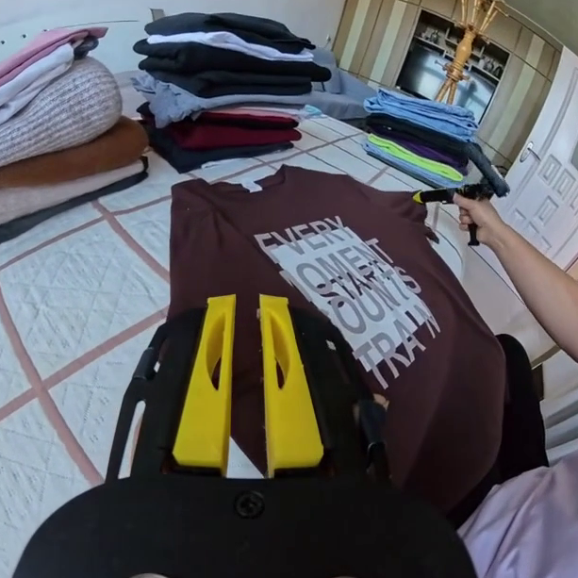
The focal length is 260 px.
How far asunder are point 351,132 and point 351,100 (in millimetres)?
2452

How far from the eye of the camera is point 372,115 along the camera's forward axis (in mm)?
837

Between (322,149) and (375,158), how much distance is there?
24.5 cm

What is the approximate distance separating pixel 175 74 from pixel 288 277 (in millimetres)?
442

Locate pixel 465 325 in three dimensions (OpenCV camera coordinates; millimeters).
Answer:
(328, 62, 436)

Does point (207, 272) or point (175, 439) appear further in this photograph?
point (207, 272)

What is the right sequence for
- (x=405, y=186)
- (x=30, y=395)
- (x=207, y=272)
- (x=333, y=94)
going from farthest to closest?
(x=333, y=94) → (x=405, y=186) → (x=207, y=272) → (x=30, y=395)

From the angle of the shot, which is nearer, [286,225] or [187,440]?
[187,440]

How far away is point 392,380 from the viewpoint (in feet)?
1.01

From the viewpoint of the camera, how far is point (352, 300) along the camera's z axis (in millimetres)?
365

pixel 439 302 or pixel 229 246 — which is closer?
pixel 229 246

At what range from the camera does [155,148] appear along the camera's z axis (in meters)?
0.52

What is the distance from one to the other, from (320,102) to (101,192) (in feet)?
8.53

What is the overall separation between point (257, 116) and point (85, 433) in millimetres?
657

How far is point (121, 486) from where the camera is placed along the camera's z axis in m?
0.04

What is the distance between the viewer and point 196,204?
1.315 ft

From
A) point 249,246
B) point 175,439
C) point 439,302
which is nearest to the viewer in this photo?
point 175,439

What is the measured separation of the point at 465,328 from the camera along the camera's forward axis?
0.43m

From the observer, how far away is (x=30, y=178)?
23.8 cm

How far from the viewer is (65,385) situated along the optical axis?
0.19 meters

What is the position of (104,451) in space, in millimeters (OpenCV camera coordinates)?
(-155, 142, 165)

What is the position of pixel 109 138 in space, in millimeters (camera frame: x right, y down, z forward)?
(-277, -253, 324)

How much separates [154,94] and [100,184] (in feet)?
0.93
